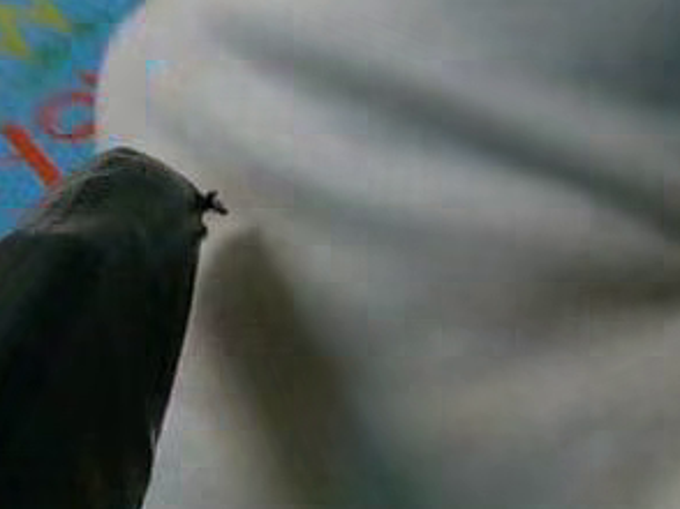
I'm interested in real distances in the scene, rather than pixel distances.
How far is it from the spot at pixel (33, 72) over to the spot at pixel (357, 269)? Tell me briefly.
203 millimetres
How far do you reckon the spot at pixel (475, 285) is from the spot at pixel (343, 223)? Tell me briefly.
Estimated: 16 millimetres.
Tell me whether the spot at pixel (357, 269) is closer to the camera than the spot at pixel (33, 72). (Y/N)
Y
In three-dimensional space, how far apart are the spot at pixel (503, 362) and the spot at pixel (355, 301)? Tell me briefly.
I'd say 17 millimetres.
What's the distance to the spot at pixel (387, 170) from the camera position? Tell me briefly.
It's about 99 millimetres away.
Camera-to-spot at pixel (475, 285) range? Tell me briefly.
The spot at pixel (475, 285) sits about 97 millimetres away.
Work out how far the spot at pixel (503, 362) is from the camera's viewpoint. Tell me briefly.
Maybe 99 millimetres.
